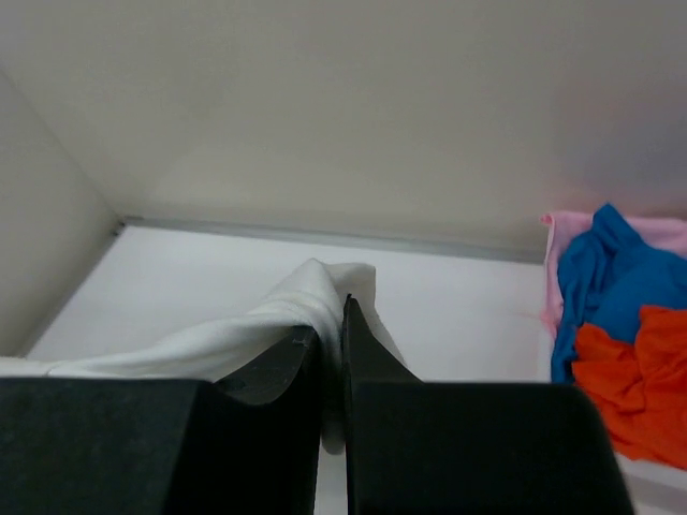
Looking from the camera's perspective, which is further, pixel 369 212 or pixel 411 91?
pixel 369 212

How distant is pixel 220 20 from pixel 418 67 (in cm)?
26.4

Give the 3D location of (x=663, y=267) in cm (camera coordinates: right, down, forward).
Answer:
(40.4, 1.7, 54.0)

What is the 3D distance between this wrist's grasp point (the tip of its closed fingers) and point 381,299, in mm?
561

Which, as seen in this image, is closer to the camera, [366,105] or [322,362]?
[322,362]

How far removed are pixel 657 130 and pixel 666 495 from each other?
0.428m

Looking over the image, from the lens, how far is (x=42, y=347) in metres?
0.749

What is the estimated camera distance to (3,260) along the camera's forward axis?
749 mm

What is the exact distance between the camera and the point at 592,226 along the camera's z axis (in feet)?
1.959

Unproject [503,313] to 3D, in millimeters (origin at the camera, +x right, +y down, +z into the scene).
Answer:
(235, 92, 653)

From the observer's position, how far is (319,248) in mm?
804

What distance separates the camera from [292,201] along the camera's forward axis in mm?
786

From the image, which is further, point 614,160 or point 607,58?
point 614,160

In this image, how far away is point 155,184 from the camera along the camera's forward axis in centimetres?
84.9

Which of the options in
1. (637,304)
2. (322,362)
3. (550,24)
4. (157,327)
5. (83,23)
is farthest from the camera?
(157,327)

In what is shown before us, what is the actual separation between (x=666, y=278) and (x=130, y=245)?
3.102ft

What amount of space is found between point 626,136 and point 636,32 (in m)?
0.133

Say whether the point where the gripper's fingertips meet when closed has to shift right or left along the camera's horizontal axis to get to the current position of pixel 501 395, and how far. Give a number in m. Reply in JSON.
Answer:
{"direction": "right", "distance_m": 0.018}

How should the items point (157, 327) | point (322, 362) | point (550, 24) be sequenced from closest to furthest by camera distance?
point (322, 362), point (550, 24), point (157, 327)

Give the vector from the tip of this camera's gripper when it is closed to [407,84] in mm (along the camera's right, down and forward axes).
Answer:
(77, -242, 400)

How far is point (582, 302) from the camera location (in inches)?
21.60

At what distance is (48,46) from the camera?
64.4cm

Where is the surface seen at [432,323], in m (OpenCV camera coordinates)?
(0.124, 0.108, 0.661)

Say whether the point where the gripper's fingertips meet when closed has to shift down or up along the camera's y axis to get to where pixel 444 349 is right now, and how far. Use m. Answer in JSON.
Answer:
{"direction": "down", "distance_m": 0.123}

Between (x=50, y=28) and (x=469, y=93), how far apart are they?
617 millimetres

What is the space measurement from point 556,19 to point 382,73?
206 mm

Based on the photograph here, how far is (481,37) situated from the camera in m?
0.482
